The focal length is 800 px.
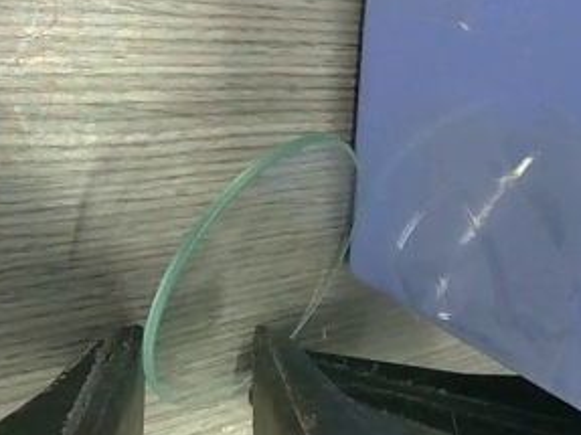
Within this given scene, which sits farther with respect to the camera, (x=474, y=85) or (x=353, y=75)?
(x=353, y=75)

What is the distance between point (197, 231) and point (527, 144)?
6.0 centimetres

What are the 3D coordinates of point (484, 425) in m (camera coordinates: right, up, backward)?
(0.037, -0.040, -0.156)

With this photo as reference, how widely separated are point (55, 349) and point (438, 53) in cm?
8.8

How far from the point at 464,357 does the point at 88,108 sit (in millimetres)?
147

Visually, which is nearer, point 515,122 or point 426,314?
point 515,122

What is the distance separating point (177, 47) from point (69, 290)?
46 mm

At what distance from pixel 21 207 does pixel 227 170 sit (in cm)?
4.2

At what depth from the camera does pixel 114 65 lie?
130 mm

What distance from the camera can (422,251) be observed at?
0.16m

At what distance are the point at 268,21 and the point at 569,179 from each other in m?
0.06

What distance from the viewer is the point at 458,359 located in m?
0.23

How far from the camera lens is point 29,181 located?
0.13m

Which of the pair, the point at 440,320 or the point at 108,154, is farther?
the point at 440,320

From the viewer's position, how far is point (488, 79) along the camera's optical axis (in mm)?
141

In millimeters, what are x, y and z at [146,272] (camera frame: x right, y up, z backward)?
(-27, -10, -148)

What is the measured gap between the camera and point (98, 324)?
0.474 feet

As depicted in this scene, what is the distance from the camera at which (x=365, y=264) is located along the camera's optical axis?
0.18 meters

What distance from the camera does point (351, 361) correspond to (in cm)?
17.3

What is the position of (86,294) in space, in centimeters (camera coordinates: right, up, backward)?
(-3.7, -1.4, -14.1)

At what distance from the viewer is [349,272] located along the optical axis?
0.616ft
